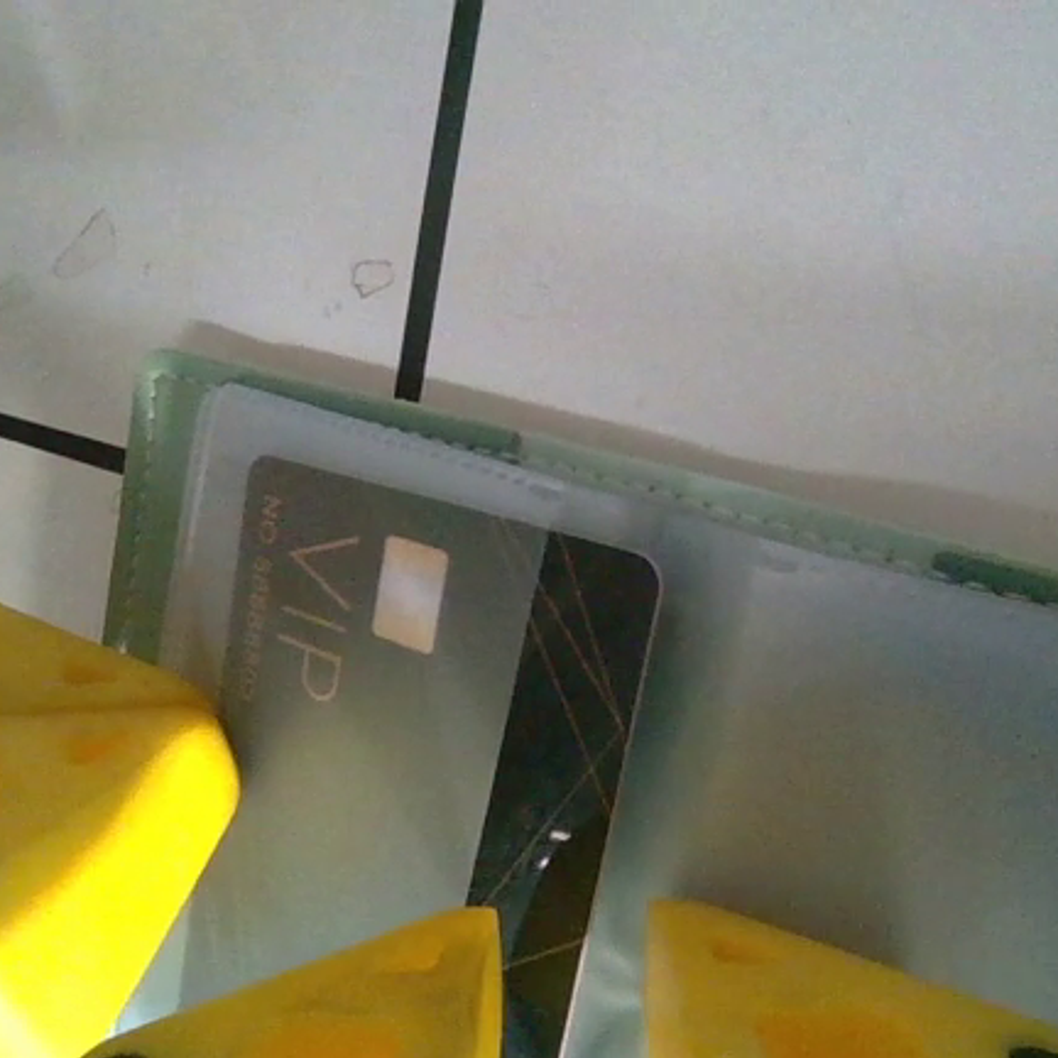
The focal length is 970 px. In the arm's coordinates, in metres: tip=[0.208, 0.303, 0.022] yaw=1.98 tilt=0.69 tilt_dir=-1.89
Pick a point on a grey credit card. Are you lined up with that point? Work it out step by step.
Grey credit card: pixel (429, 691)
Spot straight below the gripper: (571, 955)
Error right in the picture ≈ -0.015 m
Error up in the picture ≈ 0.025 m
Picture right, in the arm's axes = (cos(yaw), sin(yaw)) = (cos(1.98), sin(1.98)) = (-0.398, 0.917)
Picture up, in the arm's axes = (-sin(yaw), cos(yaw)) = (-0.917, -0.398)
Move = error right · picture right + error up · picture up = -0.015 · (-0.398, 0.917) + 0.025 · (-0.917, -0.398) = (-0.017, -0.024) m
New position = tip + move = (0.208, 0.303) + (-0.017, -0.024) = (0.191, 0.279) m
Distance to move = √((-0.017)² + (-0.024)²) = 0.029 m
Lined up (within 0.02 m)? 0.029 ≥ 0.02, so no
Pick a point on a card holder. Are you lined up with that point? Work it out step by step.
Card holder: pixel (1037, 789)
Spot straight below the gripper: (571, 955)
Error right in the picture ≈ 0.041 m
Error up in the picture ≈ 0.021 m
Picture right, in the arm's axes = (cos(yaw), sin(yaw)) = (cos(1.98), sin(1.98)) = (-0.398, 0.917)
Picture up, in the arm's axes = (-sin(yaw), cos(yaw)) = (-0.917, -0.398)
Move = error right · picture right + error up · picture up = 0.041 · (-0.398, 0.917) + 0.021 · (-0.917, -0.398) = (-0.036, 0.029) m
New position = tip + move = (0.208, 0.303) + (-0.036, 0.029) = (0.172, 0.332) m
Distance to move = √((-0.036)² + 0.029²) = 0.046 m
Lined up (within 0.02 m)? 0.046 ≥ 0.02, so no
